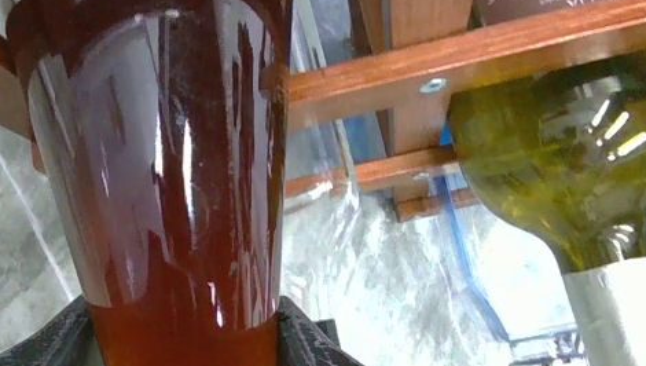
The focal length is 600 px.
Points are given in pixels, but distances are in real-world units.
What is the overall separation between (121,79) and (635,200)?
170 mm

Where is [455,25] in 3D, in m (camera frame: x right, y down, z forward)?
(0.032, -0.039, 0.162)

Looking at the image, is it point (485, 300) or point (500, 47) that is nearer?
point (500, 47)

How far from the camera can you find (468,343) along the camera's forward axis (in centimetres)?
39.0

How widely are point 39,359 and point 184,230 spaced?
1.31 inches

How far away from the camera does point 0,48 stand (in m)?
0.122

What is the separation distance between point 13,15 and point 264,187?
5.9 centimetres

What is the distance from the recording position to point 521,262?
307 millimetres

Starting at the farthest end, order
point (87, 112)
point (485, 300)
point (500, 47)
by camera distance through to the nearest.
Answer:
point (485, 300)
point (500, 47)
point (87, 112)

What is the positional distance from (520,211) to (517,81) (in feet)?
0.141

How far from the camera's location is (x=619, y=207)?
204 millimetres

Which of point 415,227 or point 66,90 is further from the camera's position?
point 415,227

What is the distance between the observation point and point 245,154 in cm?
10.9

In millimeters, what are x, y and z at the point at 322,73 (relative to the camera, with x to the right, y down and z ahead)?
(-1, -29, 165)

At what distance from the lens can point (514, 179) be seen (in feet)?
0.698

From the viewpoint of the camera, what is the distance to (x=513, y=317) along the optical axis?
29.5 centimetres

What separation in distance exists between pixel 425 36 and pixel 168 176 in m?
0.087

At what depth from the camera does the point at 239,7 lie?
0.105 m

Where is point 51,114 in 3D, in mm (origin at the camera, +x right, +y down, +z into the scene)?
(-51, -13, 107)

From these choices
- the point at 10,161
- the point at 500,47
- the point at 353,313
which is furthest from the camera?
the point at 353,313

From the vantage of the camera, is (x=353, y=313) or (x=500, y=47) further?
(x=353, y=313)

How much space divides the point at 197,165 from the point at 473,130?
0.137m

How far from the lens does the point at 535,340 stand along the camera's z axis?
30.2cm
